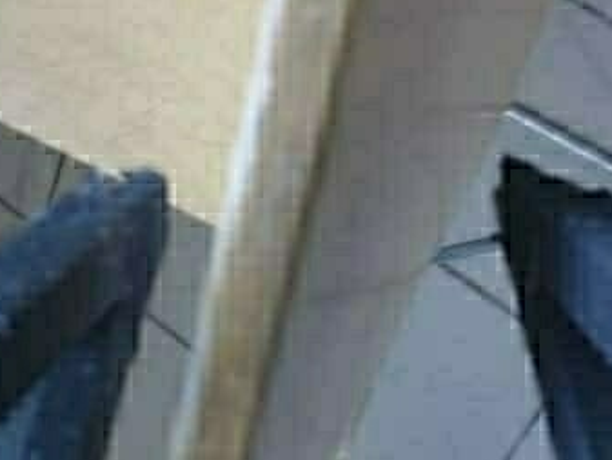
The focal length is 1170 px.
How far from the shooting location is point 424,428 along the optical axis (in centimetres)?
111.3

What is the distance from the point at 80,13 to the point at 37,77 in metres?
0.049

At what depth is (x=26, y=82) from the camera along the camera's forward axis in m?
0.640

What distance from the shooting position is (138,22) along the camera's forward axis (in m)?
0.594

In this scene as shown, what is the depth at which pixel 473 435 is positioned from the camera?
3.580ft

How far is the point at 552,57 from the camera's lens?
92.0cm

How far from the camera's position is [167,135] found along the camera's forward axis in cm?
60.9

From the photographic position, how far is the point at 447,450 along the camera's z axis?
3.644 ft

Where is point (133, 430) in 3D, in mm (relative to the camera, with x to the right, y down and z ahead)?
(-182, 211, 1277)

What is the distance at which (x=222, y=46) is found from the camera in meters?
0.587

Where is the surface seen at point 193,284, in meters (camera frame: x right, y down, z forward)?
(-0.108, 0.052, 1.148)

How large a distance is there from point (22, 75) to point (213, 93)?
116 mm

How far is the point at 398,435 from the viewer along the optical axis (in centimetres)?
113.0

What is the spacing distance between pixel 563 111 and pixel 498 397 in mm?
278

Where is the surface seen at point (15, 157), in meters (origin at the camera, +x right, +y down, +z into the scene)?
(-0.294, -0.075, 1.207)

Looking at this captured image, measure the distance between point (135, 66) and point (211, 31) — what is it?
0.153 feet
